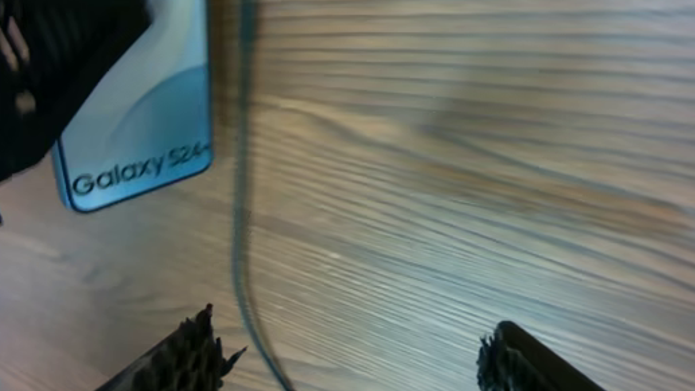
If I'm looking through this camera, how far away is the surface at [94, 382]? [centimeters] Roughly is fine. Close to 42cm.
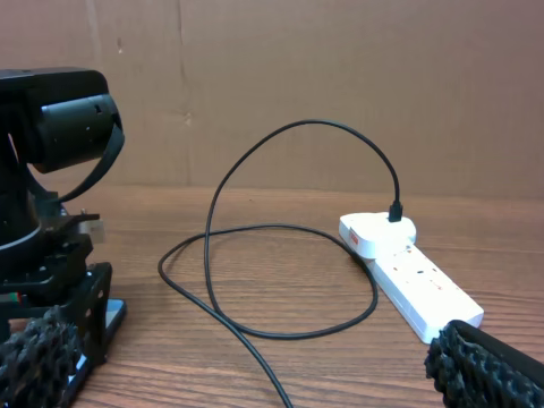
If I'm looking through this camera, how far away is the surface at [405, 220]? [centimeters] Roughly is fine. Close to 41cm.
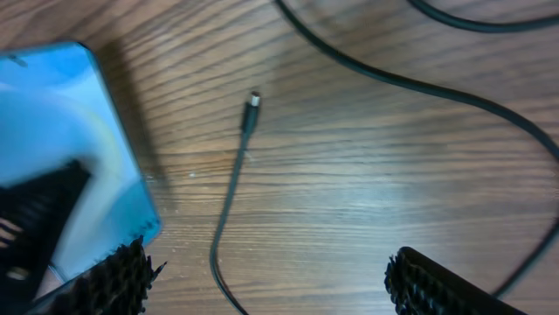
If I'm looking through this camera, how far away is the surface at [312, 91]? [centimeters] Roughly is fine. Close to 18cm.
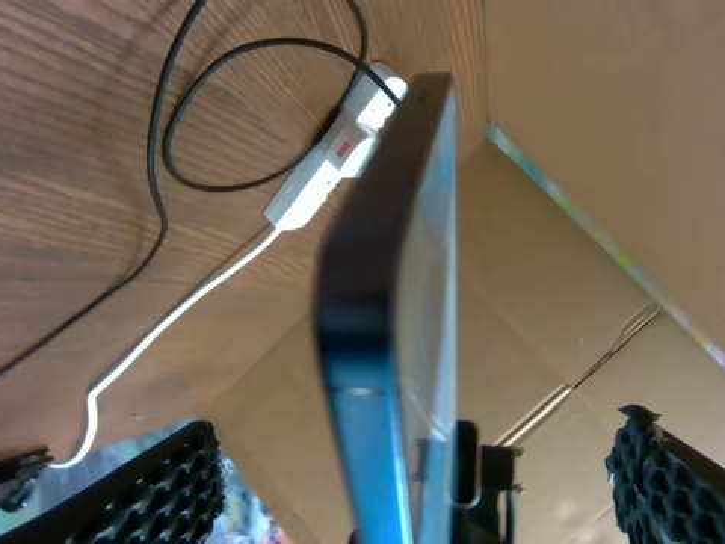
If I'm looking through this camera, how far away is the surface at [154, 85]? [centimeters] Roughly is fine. Close to 33cm.
